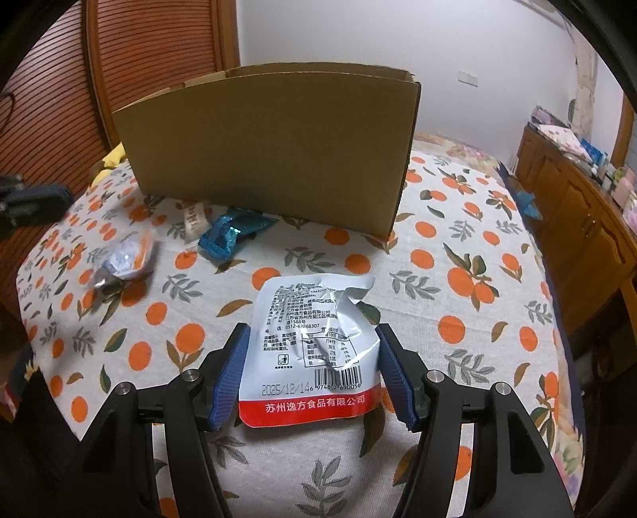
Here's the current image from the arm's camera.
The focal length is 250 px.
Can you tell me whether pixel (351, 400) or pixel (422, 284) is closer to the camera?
Pixel (351, 400), by the look of it.
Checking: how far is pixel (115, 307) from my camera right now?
147 millimetres, roughly.
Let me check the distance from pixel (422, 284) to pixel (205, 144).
About 200 millimetres, straight-line.
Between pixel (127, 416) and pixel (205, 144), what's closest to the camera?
Should be pixel (127, 416).
